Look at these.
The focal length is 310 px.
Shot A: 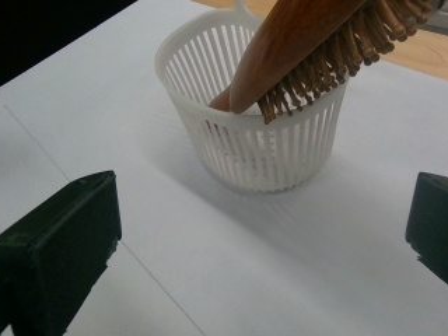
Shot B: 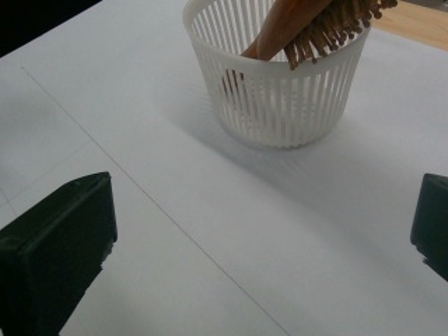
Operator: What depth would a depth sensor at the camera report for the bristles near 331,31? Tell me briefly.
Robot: Its depth is about 155 mm.
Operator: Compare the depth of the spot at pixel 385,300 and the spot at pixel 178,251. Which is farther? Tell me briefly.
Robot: The spot at pixel 178,251 lies farther out.
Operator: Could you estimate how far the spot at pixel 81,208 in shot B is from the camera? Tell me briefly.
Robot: Estimated at 74 mm.
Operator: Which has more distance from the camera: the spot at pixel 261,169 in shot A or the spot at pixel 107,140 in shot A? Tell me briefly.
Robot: The more distant is the spot at pixel 107,140 in shot A.
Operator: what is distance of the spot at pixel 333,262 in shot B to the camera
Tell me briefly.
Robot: I'd estimate 202 mm.
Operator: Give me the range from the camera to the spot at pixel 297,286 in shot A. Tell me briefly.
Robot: The camera is 201 mm from the spot at pixel 297,286 in shot A.
